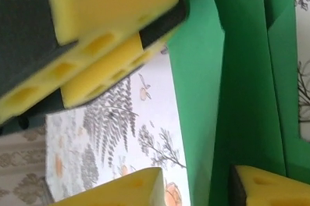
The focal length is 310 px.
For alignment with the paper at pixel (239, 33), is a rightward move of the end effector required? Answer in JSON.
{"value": true}

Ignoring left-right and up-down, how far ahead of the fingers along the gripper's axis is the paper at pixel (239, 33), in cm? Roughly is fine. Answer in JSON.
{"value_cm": 3}

